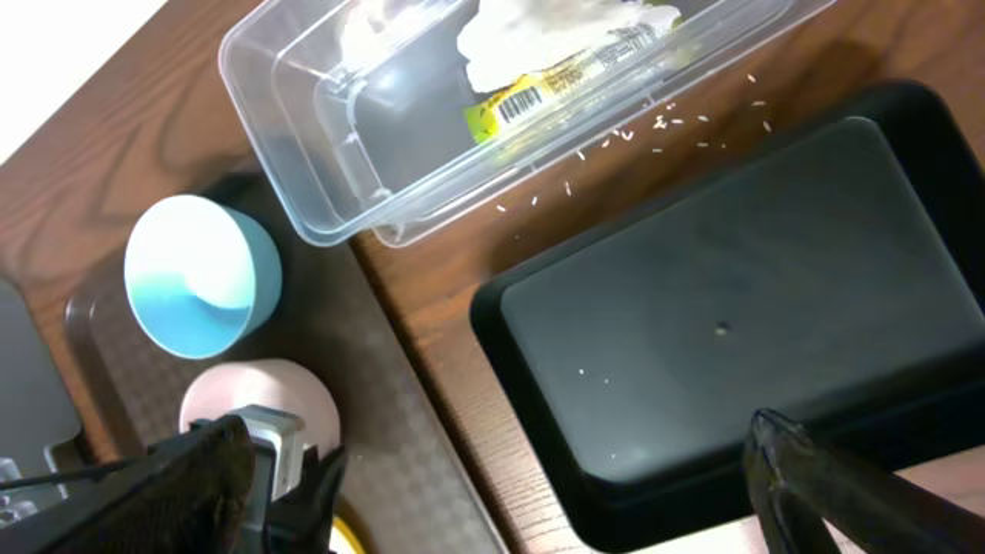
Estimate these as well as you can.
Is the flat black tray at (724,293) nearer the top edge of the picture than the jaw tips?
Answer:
Yes.
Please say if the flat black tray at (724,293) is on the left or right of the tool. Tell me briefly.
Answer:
Going by the photo, right.
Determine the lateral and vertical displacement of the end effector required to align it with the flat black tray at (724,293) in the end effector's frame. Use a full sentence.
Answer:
Move the gripper 145 mm to the right and 67 mm down.
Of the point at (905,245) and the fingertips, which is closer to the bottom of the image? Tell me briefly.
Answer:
The fingertips are nearer the bottom of the image than the point at (905,245).
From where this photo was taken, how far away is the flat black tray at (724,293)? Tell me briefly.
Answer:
309 mm from the camera.
